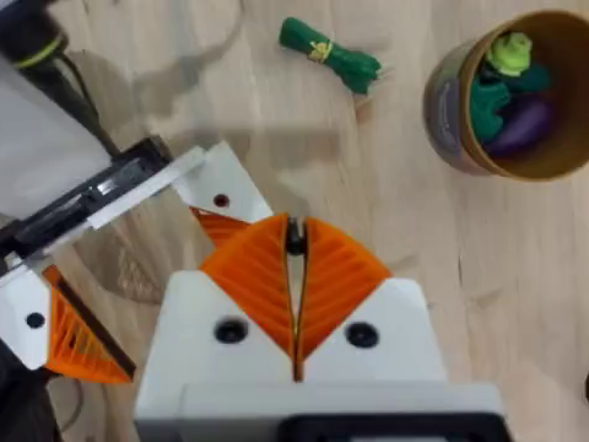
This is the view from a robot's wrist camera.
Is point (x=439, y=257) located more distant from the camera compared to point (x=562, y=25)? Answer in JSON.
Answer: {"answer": true}
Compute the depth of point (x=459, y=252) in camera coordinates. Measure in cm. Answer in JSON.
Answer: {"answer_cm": 49}
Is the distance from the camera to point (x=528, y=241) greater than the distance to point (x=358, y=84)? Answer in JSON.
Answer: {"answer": true}
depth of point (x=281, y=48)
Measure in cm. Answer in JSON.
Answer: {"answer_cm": 42}
